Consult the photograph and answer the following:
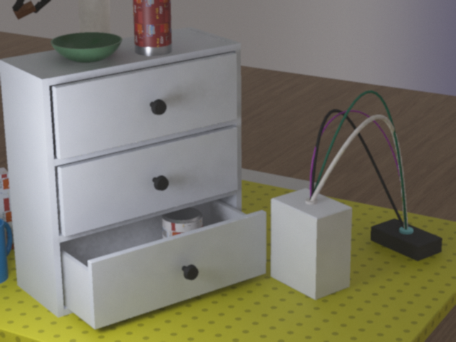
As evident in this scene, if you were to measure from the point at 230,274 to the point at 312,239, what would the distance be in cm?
16.8

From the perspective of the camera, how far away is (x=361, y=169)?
5332 mm

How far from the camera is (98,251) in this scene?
2046 mm

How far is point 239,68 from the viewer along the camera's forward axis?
2039 mm

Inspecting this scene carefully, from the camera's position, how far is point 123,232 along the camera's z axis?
6.783 feet

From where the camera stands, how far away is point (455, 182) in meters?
5.163

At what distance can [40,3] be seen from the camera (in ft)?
9.570

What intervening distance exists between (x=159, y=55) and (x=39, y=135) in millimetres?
255

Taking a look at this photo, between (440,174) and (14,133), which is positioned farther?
(440,174)

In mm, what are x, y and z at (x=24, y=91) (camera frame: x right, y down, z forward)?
(-338, -132, 1871)

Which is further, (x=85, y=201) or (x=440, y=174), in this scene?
(x=440, y=174)

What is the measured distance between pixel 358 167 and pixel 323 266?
340.9cm

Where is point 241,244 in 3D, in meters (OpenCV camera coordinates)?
(0.024, 0.133, 2.028)

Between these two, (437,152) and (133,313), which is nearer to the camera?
(133,313)

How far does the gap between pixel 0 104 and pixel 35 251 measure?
4543 mm

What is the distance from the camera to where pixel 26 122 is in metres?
1.890

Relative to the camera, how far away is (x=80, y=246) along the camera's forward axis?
6.623ft

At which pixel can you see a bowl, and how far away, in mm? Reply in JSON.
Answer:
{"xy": [86, 41], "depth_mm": 1971}
